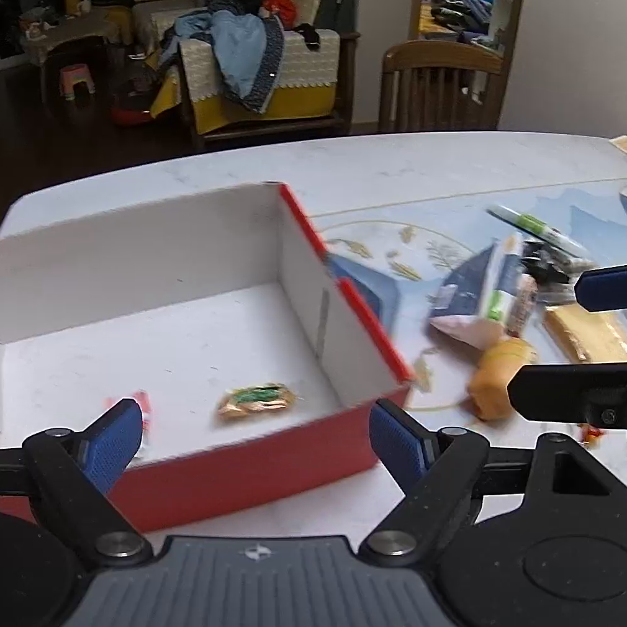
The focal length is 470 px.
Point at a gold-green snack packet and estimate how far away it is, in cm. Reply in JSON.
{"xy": [258, 401], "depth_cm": 33.0}
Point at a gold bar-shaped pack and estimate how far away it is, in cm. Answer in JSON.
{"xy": [585, 333], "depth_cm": 35.7}
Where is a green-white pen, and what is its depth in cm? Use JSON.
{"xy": [541, 229], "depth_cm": 48.8}
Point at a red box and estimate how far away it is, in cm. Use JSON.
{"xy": [262, 472], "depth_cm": 24.4}
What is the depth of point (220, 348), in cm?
38.6
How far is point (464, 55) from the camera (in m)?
1.123
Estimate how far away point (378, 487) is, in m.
0.296
